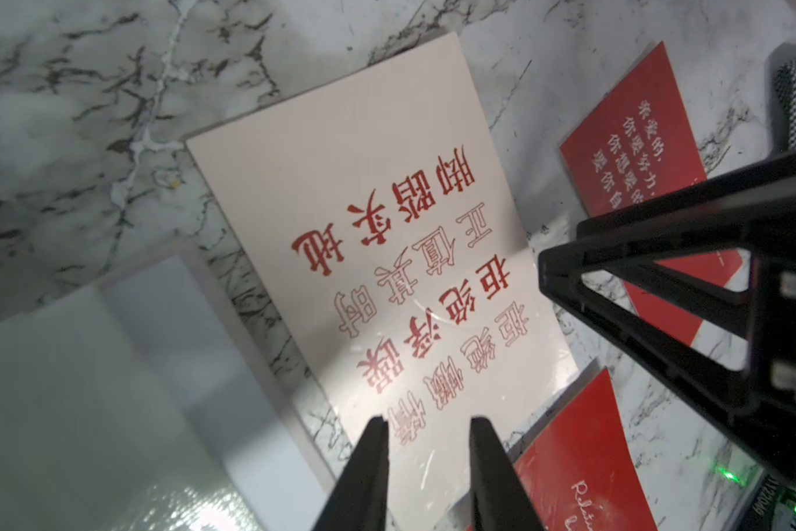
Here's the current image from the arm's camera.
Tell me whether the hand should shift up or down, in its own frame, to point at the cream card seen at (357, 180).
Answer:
up
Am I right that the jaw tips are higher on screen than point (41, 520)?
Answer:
yes
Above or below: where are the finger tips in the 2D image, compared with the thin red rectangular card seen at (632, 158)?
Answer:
below
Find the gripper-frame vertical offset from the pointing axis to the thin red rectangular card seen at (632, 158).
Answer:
1.0 inches up
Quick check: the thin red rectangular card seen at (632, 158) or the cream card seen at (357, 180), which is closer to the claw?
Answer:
the cream card
